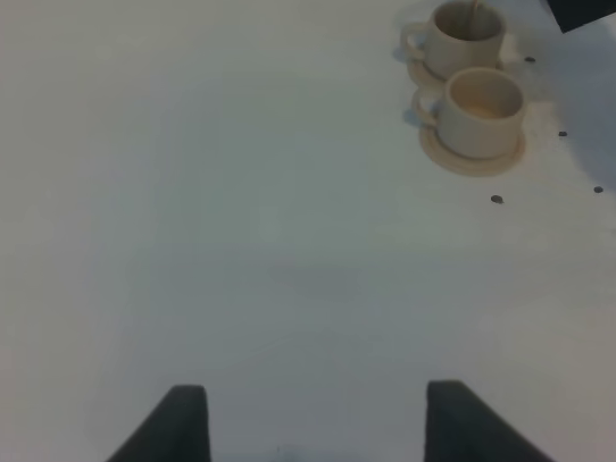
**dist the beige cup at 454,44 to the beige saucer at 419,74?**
3.5 centimeters.

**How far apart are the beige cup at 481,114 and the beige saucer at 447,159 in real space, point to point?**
3.3 centimeters.

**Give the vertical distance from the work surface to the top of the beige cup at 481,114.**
3.6 centimeters.

